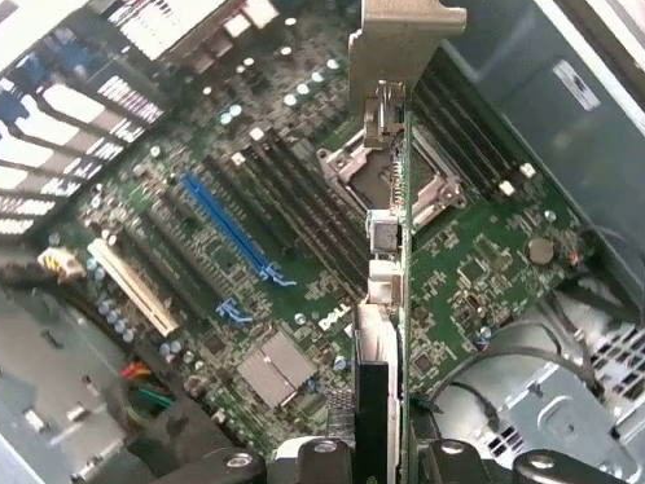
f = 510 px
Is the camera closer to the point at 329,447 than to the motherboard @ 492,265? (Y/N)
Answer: Y
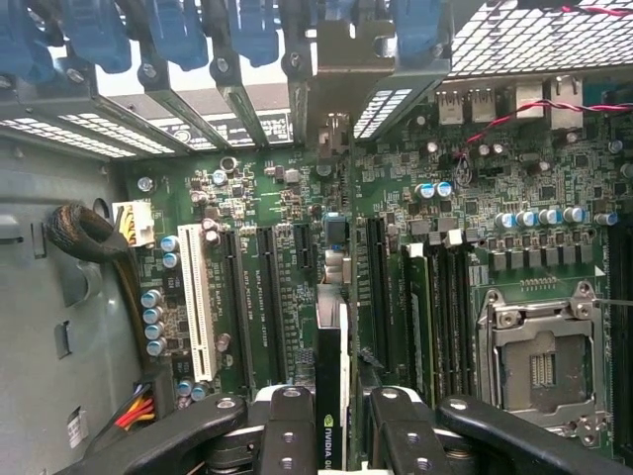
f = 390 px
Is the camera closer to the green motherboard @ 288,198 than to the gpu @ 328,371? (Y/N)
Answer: N
